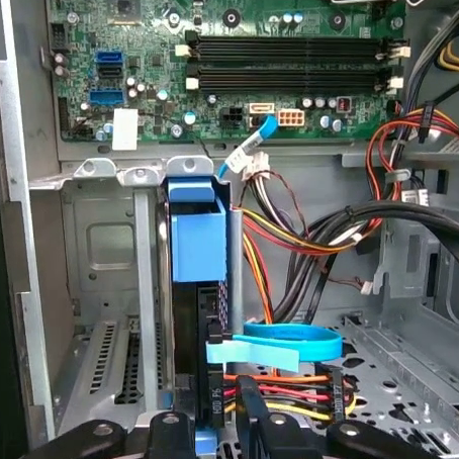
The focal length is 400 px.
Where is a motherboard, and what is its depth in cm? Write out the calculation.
Location: (207, 60)
Edge pixels: (52, 64), (399, 64)
Size in the image = 399 − 52 = 347 px
Actual size ≈ 23.6 cm
Distance = focal length × actual size ÷ size in the image = 400 × 23.6 ÷ 347 = 27.2 cm
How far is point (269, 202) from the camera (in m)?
0.279
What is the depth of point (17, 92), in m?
0.128
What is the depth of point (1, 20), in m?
0.123
